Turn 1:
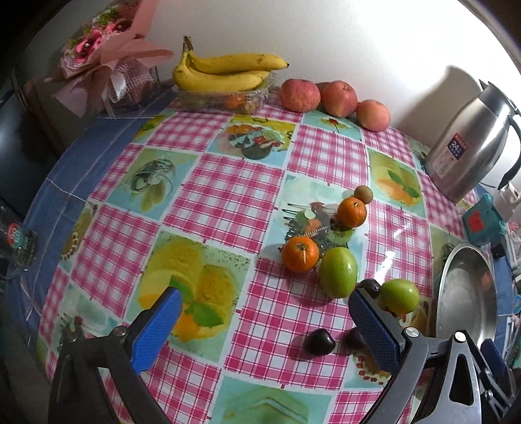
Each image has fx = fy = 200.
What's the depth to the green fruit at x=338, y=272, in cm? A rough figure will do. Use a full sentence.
From the viewpoint of this photo, the green fruit at x=338, y=272 is 17 centimeters away.
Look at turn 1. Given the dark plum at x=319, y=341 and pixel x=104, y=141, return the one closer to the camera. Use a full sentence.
For the dark plum at x=319, y=341 versus pixel x=104, y=141, closer to the camera is the dark plum at x=319, y=341.
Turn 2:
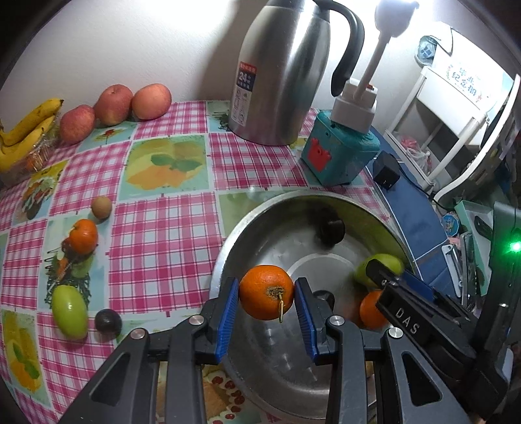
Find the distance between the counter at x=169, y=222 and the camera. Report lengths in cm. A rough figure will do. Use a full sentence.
From where the picture was taken, the counter at x=169, y=222 is about 19 centimeters away.
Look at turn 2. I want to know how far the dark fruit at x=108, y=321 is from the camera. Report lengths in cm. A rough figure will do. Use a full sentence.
The distance from the camera to the dark fruit at x=108, y=321 is 11 centimeters.
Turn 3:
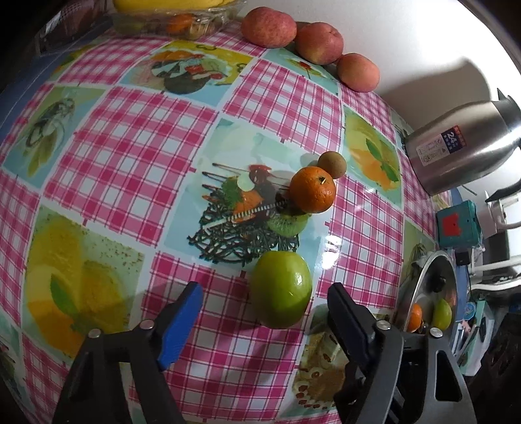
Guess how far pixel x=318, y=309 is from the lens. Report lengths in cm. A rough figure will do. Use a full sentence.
Pixel x=318, y=309 lies at roughly 15 centimeters from the camera.
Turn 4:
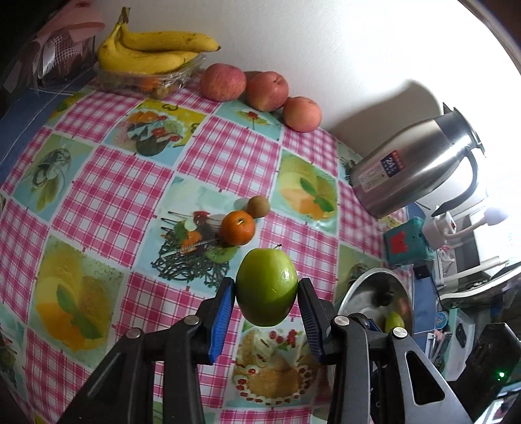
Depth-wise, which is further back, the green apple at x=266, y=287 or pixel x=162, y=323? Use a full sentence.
Given the green apple at x=266, y=287 and pixel x=162, y=323, the farther one from the lens is pixel x=162, y=323.
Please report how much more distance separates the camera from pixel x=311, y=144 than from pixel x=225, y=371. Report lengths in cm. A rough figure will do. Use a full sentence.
The camera's distance to pixel x=311, y=144 is greater than its distance to pixel x=225, y=371 by 18 centimeters.
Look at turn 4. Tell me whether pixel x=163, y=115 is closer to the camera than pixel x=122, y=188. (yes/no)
no
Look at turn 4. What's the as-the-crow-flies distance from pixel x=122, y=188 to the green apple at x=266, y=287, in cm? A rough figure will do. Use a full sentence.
A string stretched from pixel x=122, y=188 to the green apple at x=266, y=287 would measure 20 centimeters.
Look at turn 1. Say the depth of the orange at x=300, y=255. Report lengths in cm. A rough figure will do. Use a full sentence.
The photo places the orange at x=300, y=255 at a depth of 18 centimeters.
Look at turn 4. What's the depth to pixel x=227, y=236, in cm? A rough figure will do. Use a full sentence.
The z-distance from the camera to pixel x=227, y=236 is 20 centimeters.
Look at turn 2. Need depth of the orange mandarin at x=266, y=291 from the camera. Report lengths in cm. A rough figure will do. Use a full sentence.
The distance between the lens and the orange mandarin at x=266, y=291 is 11 centimeters.
